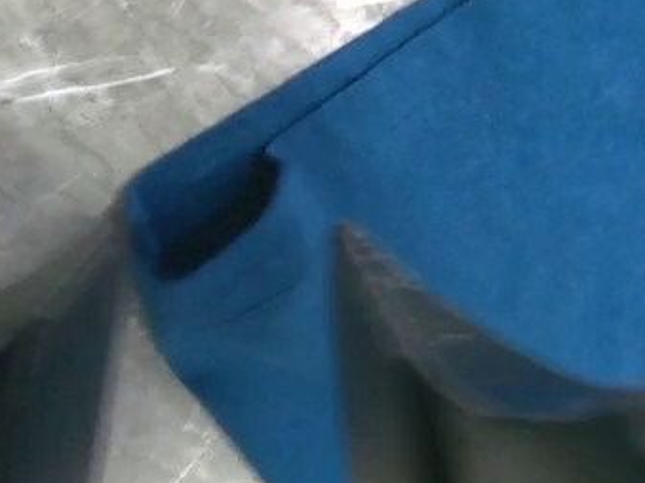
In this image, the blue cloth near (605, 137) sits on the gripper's right.
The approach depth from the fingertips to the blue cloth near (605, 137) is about 82 mm.
